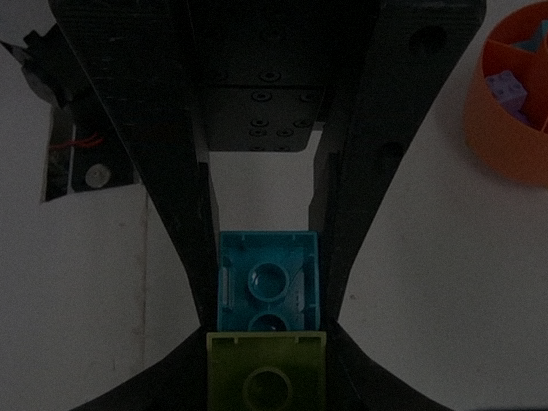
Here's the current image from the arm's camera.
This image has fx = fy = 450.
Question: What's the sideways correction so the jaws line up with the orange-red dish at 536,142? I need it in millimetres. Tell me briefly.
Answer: 212 mm right to line up with the orange-red dish at 536,142.

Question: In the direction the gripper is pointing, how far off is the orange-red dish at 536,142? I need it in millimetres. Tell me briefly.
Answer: Around 236 mm to go.

